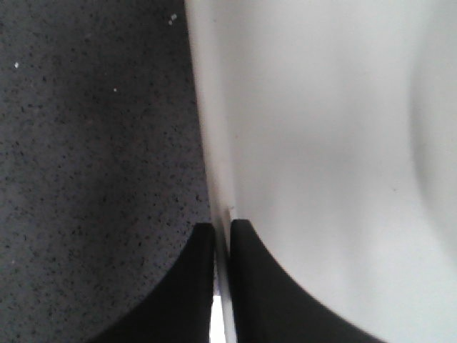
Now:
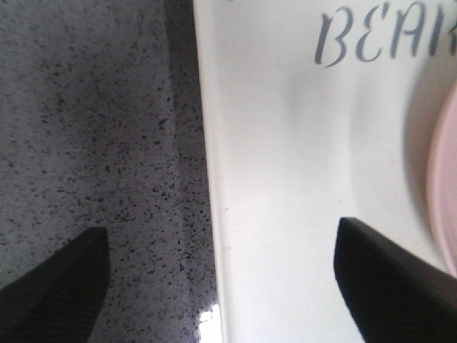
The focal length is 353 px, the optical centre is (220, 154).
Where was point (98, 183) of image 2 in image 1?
[38, 91]
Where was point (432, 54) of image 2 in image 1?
out of view
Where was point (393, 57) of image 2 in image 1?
out of view
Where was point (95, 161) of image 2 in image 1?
[33, 73]
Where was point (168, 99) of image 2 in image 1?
[92, 16]
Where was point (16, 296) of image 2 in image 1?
on the gripper
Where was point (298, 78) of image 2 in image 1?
out of view
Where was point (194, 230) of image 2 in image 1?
[124, 126]
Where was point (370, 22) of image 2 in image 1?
out of view
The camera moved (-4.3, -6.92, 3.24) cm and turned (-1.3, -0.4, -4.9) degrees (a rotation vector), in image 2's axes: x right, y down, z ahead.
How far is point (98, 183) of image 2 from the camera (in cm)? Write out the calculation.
In image 1: (38, 91)
Lens distortion: small
With the camera's turn undone = (38, 91) rotated by (1.3, 0.4, 4.9) degrees = (47, 68)
Disparity in y = 68 - 183 = -115 px
Pixels from centre = 68 - 154 = -86 px
Depth = (focal length · move down - pixels from centre · move ahead) / disparity = (353 · (-6.92) - (-86) · 3.24) / (-115) = (-2442.76 - (-278.64)) / (-115) = -2164.12 / (-115) = 18.8 cm
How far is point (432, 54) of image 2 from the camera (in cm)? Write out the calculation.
In image 1: out of view, so can't triangulate
Depth by eye ≈ 19.2 cm
